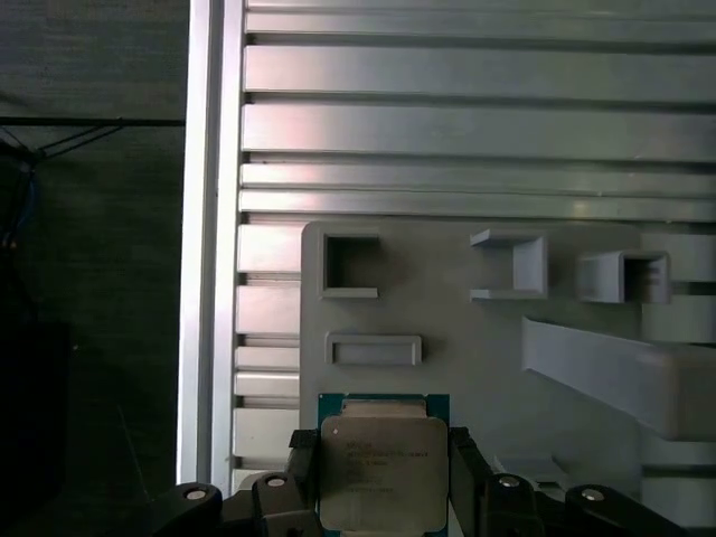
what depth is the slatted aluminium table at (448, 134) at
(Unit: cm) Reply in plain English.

The slatted aluminium table at (448, 134) lies at roughly 29.1 cm from the camera.

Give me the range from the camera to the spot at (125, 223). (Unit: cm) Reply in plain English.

The estimated depth of the spot at (125, 223) from the camera is 114.1 cm.

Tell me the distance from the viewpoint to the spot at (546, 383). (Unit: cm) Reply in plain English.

The spot at (546, 383) appears at a camera distance of 28.0 cm.

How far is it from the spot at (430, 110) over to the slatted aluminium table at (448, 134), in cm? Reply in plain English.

The segment joining the spot at (430, 110) and the slatted aluminium table at (448, 134) has a length of 2.0 cm.

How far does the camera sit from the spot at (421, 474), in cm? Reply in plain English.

The range from the camera to the spot at (421, 474) is 14.7 cm.

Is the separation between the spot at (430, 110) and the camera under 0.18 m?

No.

